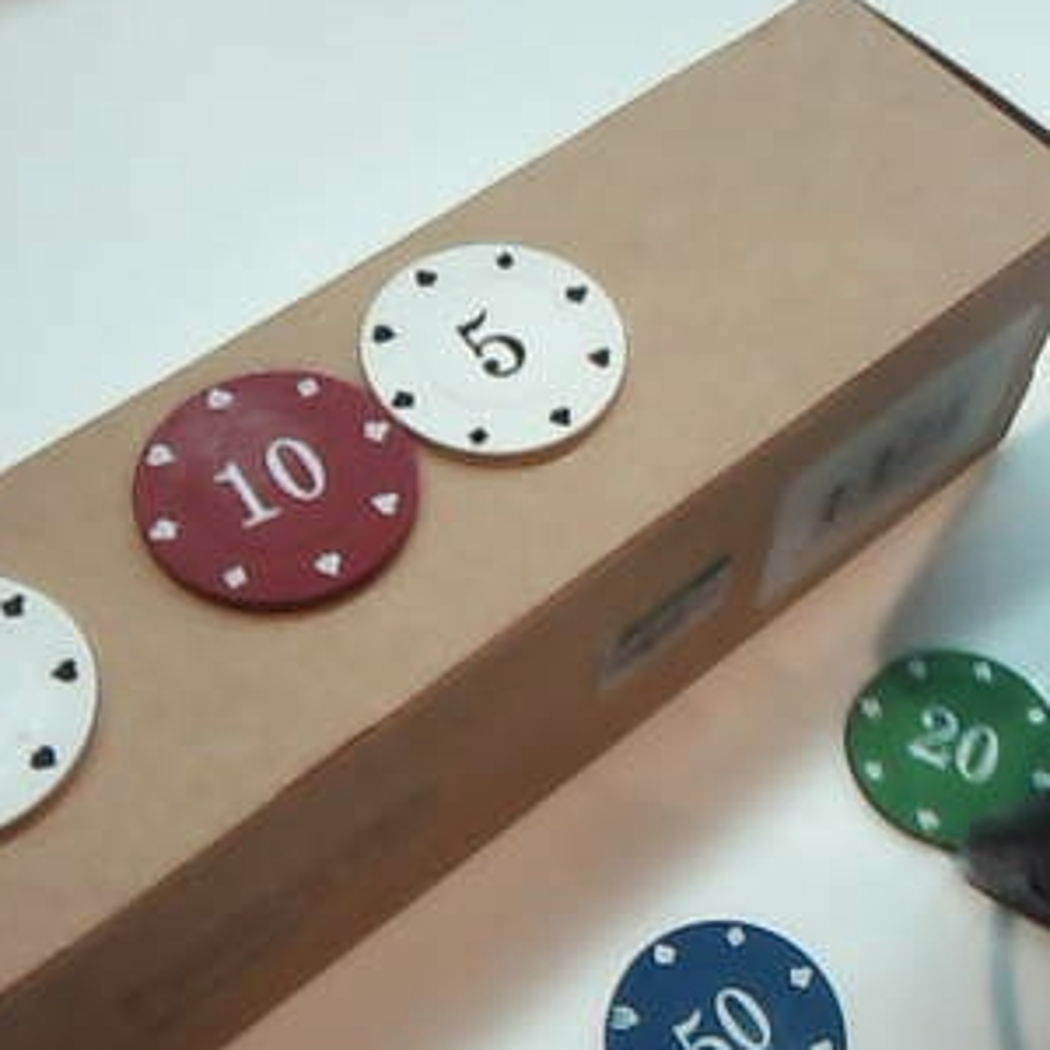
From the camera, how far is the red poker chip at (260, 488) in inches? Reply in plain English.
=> Somewhere near 8 inches.
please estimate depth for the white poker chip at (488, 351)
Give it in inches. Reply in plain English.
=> It's roughly 9 inches from the lens.
